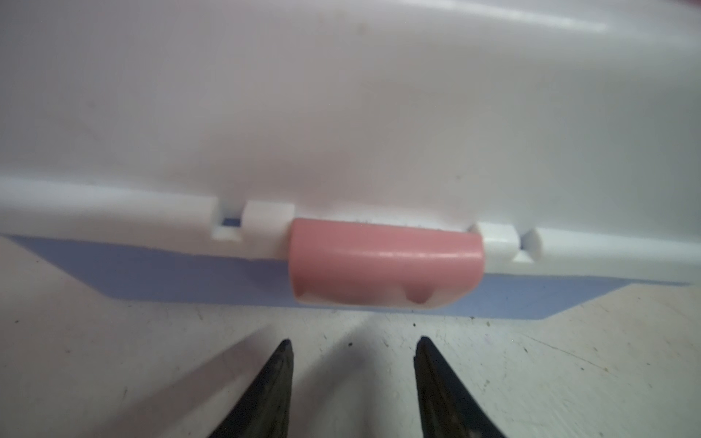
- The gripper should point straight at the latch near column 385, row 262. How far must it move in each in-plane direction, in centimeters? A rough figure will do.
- 1 cm right, 5 cm up
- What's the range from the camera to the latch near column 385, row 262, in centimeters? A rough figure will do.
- 6 cm
